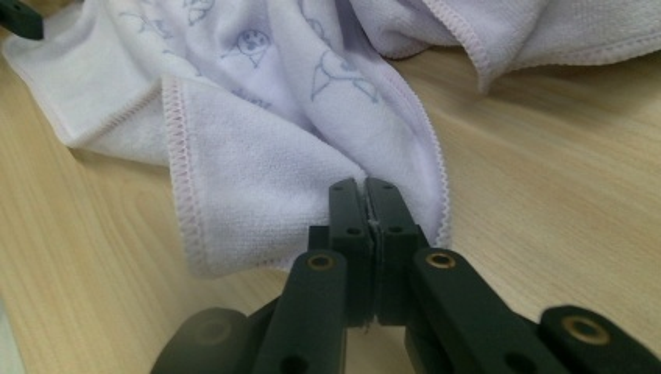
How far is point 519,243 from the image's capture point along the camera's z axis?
0.377 ft

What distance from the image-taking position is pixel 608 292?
103 millimetres

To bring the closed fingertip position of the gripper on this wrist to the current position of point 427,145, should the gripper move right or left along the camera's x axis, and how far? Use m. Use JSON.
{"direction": "right", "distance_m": 0.029}

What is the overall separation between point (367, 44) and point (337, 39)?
18 millimetres

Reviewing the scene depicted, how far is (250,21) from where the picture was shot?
7.40 inches

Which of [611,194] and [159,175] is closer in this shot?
[611,194]

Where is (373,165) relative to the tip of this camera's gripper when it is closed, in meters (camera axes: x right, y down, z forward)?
(0.006, -0.016, 0.005)

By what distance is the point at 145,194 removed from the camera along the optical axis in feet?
0.534

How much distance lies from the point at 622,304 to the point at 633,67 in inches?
3.78

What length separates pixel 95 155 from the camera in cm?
18.4

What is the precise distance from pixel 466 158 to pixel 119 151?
0.545ft

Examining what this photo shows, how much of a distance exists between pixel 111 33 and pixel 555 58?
261mm

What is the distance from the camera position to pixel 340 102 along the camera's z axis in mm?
126

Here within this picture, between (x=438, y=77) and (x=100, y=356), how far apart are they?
0.184 m

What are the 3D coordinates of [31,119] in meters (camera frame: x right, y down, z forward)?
(-0.188, -0.043, 0.213)

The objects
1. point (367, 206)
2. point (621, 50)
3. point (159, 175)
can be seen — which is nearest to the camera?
point (367, 206)

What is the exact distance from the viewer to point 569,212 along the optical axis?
11.6 centimetres

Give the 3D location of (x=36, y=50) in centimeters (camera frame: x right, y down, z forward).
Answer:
(-21.1, -9.9, 24.2)

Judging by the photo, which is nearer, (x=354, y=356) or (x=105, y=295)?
(x=354, y=356)

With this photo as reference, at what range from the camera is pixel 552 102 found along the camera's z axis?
136 millimetres

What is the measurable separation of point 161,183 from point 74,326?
0.228ft

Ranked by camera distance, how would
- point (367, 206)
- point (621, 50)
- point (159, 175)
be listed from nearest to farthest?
1. point (367, 206)
2. point (621, 50)
3. point (159, 175)

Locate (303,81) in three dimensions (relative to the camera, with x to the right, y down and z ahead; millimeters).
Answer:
(-10, -43, 136)

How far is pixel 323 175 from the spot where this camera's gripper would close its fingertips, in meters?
0.016

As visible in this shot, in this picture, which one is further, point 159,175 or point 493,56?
point 159,175

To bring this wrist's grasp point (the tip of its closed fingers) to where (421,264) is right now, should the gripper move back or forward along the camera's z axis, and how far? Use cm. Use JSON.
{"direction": "back", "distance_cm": 4.3}

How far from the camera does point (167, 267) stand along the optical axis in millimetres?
142
